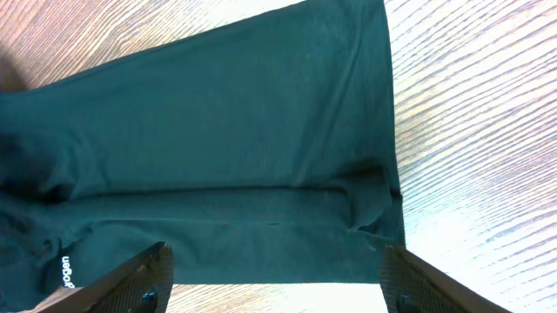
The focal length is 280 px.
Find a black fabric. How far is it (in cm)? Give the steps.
Position in the image: (207, 147)
Edge pixels: (184, 40), (203, 283)
Size in the image = √((203 - 184)² + (283 - 40)²) = 244 px
Actual size ≈ 28.5 cm
Depth = focal length × actual size / size in the image = 280 × 28.5 / 244 = 32.7 cm
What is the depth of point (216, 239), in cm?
33.2
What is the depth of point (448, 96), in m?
0.253
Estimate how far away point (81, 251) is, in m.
0.374
